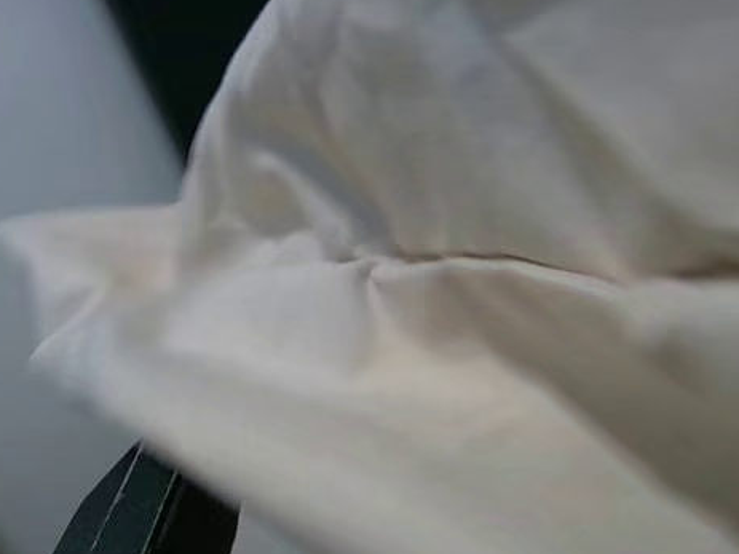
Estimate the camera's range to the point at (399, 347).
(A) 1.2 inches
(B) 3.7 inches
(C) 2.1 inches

(B) 3.7 inches

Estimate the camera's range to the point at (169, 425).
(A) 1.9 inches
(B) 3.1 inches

(B) 3.1 inches

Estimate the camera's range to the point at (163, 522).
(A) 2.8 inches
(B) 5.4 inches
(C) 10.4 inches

(A) 2.8 inches

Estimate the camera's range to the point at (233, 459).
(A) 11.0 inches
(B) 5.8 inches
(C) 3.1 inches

(C) 3.1 inches

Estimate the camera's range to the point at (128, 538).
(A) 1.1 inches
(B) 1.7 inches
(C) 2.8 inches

(C) 2.8 inches

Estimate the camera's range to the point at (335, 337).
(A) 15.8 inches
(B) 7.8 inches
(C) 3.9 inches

(C) 3.9 inches

